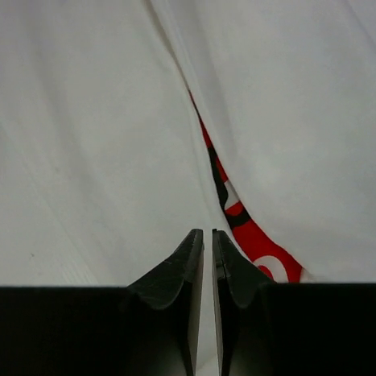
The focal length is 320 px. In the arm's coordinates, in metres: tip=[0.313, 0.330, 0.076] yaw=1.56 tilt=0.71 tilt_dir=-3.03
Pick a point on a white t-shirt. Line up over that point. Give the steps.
White t-shirt: at (72, 161)
Going straight down, the gripper lands at: (219, 208)
Gap right in the picture ~ -0.103 m
Gap up in the picture ~ 0.032 m
Picture right, in the arm's axes = (cos(yaw), sin(yaw)) = (cos(1.56), sin(1.56)) = (0.011, 1.000)
Picture up, in the arm's axes = (-sin(yaw), cos(yaw)) = (-1.000, 0.011)
Move = gap right * picture right + gap up * picture up = -0.103 * (0.011, 1.000) + 0.032 * (-1.000, 0.011) = (-0.033, -0.103) m
Target = tip + move = (0.313, 0.330) + (-0.033, -0.103) = (0.280, 0.227) m
Distance to move = sqrt((-0.033)**2 + (-0.103)**2) = 0.108 m
Already lined up (within 0.02 m)? 0.108 >= 0.02, so no
